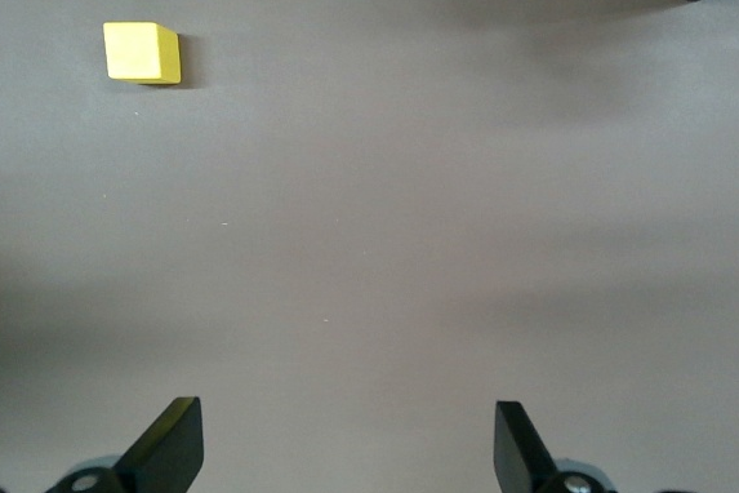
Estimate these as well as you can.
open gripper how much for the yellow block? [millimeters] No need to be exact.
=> 63 millimetres
